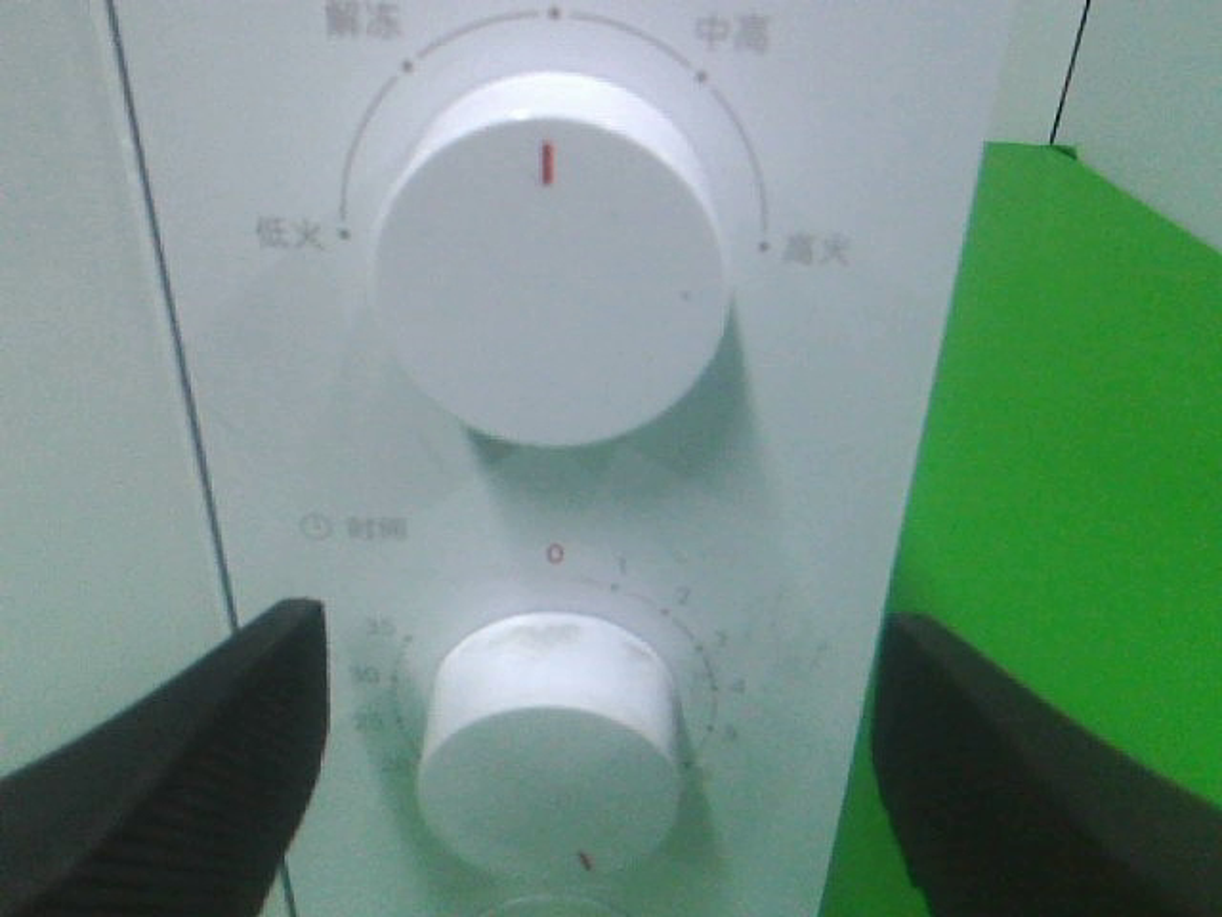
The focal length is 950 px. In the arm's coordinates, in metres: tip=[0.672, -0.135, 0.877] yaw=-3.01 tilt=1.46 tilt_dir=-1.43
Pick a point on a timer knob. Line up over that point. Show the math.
Timer knob: pixel (552, 738)
Where the gripper would land: (613, 672)
Gap right in the picture: about -0.008 m
Gap up in the picture: about -0.001 m
Picture right, in the arm's axes = (cos(yaw), sin(yaw)) = (cos(-3.01), sin(-3.01)) = (-0.991, -0.131)
Picture up, in the arm's axes = (-sin(yaw), cos(yaw)) = (0.131, -0.991)
Move = gap right * picture right + gap up * picture up = -0.008 * (-0.991, -0.131) + (-0.001) * (0.131, -0.991) = (0.008, 0.002) m
Target = tip + move = (0.672, -0.135) + (0.008, 0.002) = (0.680, -0.133) m
Length of the move = sqrt(0.008^2 + 0.002^2) = 0.008 m
Lined up to begin with (within 0.02 m)? 0.008 < 0.02, so yes
